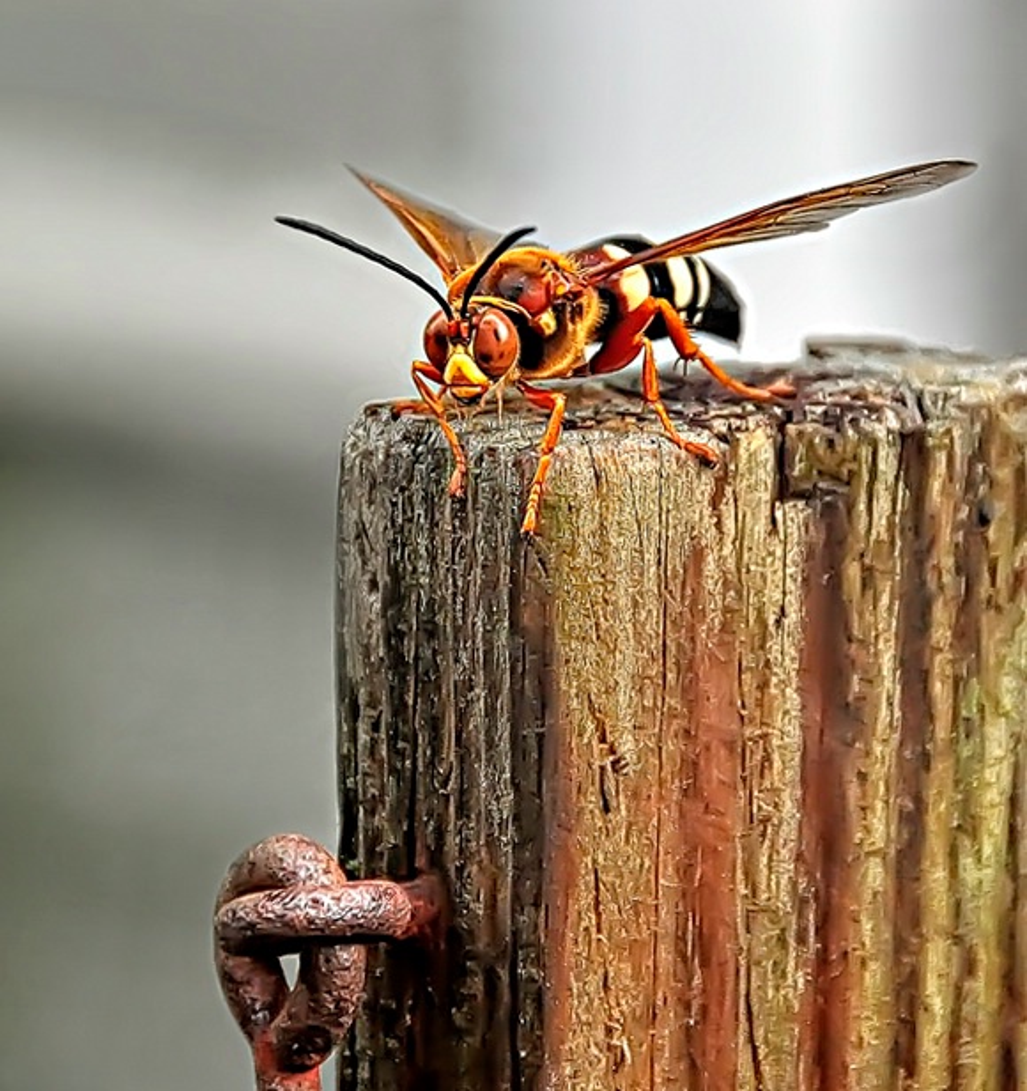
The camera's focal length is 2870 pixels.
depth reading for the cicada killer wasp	20.2 centimetres
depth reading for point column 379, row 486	18.1 centimetres
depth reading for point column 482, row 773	17.3 centimetres
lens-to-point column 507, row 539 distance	17.1 centimetres
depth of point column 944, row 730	17.8 centimetres
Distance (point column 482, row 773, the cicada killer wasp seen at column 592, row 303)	4.2 centimetres
